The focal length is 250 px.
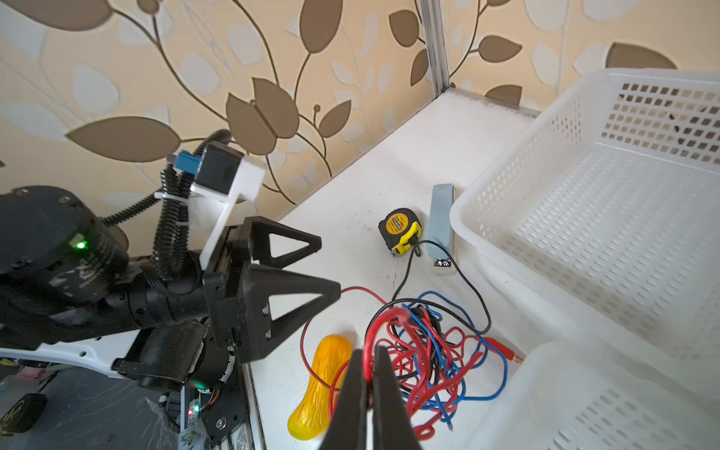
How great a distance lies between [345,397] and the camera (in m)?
0.069

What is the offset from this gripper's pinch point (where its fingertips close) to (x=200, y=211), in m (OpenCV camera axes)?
(-0.131, -0.055, 0.103)

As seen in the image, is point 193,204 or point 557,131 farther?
point 557,131

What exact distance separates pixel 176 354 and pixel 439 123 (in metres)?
0.647

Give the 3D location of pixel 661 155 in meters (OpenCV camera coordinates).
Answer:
(0.430, -0.086, 0.371)

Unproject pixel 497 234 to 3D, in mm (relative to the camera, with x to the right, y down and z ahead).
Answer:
(193, 22, 382)

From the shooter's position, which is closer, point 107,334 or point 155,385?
point 107,334

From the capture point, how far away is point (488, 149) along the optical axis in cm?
51.6

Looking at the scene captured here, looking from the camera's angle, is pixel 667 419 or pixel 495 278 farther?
pixel 495 278

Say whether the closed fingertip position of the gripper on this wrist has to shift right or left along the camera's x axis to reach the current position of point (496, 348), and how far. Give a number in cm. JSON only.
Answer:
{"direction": "right", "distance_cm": 15.9}

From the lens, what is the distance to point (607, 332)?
0.684ft

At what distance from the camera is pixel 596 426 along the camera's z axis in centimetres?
23.7

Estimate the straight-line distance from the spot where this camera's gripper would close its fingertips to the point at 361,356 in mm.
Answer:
11

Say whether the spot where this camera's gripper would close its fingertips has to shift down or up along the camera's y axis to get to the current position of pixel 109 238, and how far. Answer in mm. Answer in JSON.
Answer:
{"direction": "up", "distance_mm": 37}

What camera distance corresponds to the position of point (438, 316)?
1.169 ft

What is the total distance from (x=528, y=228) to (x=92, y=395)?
84.7cm

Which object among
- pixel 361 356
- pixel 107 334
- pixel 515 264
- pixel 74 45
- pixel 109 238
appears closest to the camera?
pixel 361 356

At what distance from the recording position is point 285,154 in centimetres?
62.7

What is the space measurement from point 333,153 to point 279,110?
0.176 meters

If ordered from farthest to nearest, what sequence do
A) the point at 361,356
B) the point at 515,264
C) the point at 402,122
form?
1. the point at 402,122
2. the point at 515,264
3. the point at 361,356

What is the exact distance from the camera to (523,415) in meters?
0.213

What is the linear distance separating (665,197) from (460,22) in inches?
19.94

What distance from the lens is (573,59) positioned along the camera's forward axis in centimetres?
44.2

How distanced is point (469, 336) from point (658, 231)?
0.270 meters

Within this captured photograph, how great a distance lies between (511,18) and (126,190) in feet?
2.674

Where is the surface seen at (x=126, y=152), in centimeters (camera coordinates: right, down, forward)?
(-45.3, -11.4, 47.0)

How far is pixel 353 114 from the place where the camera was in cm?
66.7
